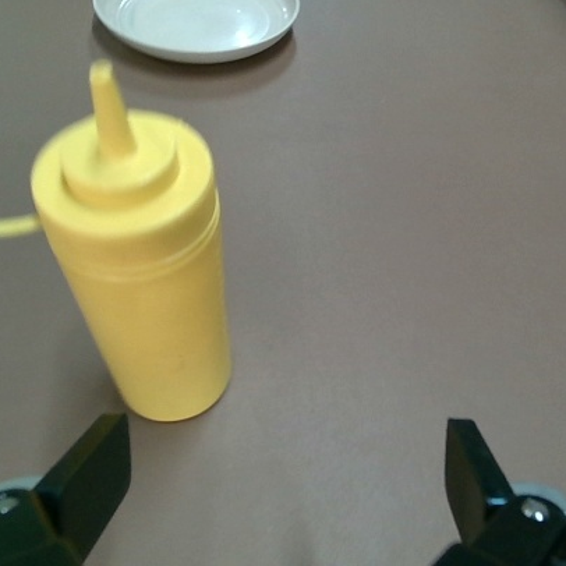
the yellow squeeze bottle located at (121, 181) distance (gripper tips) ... 0.093 m
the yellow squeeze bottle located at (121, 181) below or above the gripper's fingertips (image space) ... above
